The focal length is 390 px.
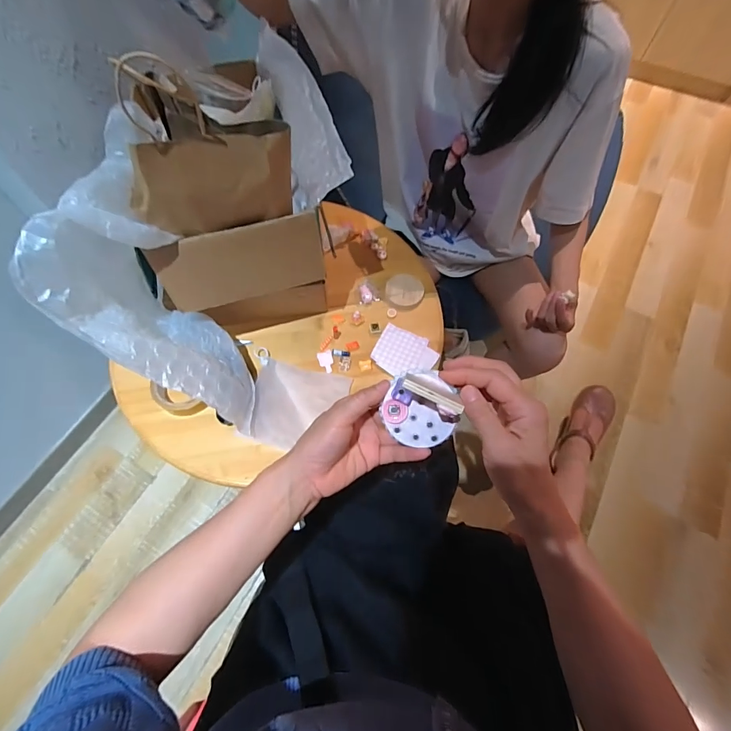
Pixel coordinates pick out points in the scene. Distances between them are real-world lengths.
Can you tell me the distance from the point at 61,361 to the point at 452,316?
101.3 cm

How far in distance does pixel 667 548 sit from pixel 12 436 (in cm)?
160.1

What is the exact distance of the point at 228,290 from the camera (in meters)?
0.549

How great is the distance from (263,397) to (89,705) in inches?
15.44

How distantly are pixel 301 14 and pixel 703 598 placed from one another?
4.840 feet

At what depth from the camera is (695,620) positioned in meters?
0.919

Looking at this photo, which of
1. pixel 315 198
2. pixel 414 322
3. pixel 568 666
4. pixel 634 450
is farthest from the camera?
pixel 634 450

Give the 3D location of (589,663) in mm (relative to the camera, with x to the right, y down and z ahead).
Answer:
(177, 236, 308)

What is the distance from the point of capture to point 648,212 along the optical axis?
1.394 metres

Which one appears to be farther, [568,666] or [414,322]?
[414,322]

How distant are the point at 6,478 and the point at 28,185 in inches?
27.40

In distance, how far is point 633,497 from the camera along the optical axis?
1.060m

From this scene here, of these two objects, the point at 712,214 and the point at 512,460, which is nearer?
the point at 512,460

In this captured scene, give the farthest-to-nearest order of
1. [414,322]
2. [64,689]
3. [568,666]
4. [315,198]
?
[414,322] > [315,198] > [568,666] > [64,689]

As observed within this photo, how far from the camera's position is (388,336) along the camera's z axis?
26.28 inches

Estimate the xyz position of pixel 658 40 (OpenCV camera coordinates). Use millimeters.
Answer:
(1145, -1271, 1517)

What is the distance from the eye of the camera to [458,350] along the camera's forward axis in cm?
109.2

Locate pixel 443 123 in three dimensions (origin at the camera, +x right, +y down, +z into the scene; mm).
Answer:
(136, -423, 680)

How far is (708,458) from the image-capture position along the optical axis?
3.384 ft

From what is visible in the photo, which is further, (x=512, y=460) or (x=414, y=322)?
(x=414, y=322)

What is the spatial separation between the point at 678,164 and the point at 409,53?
142.9 cm

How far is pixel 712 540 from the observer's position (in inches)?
38.06

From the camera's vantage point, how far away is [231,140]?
1.285ft
